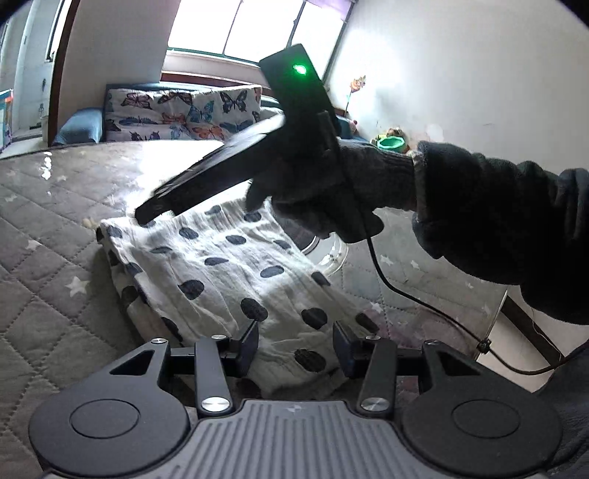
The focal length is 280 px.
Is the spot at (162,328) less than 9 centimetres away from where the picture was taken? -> Nope
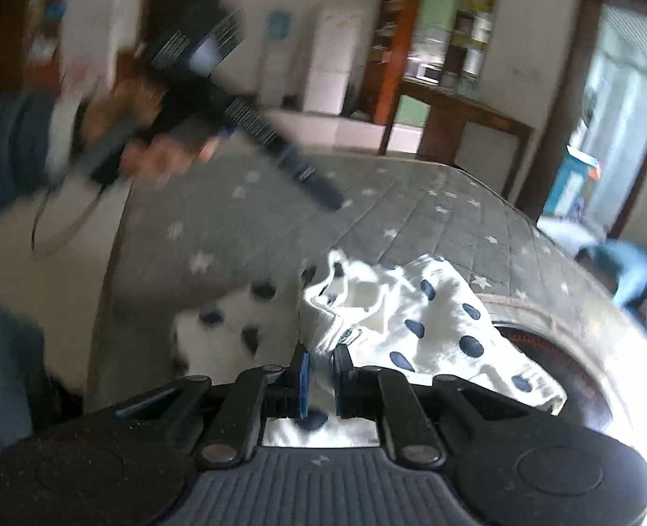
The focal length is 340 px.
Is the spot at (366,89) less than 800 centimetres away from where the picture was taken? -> Yep
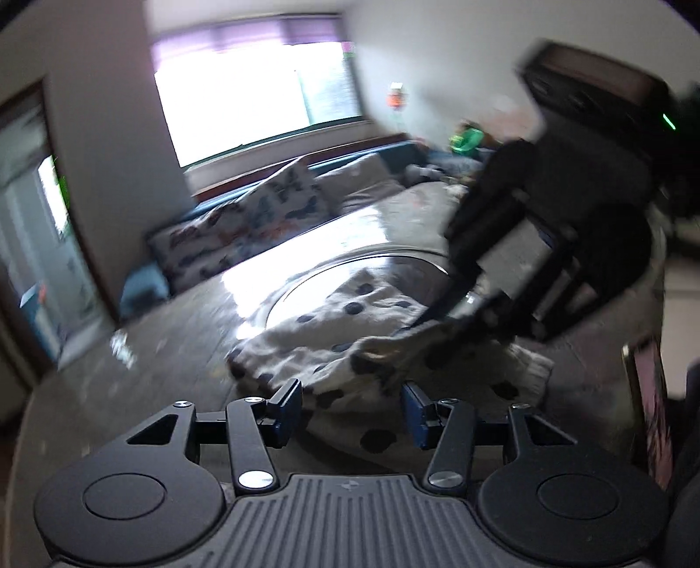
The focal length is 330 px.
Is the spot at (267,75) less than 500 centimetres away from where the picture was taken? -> Yep
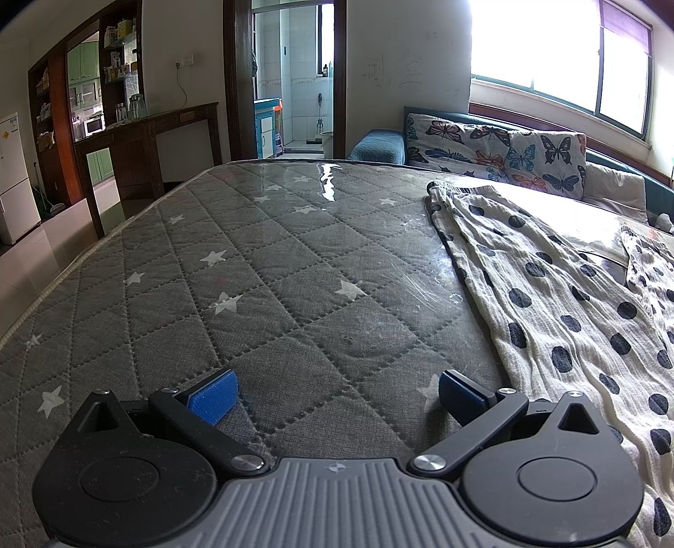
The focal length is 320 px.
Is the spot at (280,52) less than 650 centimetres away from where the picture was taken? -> Yep
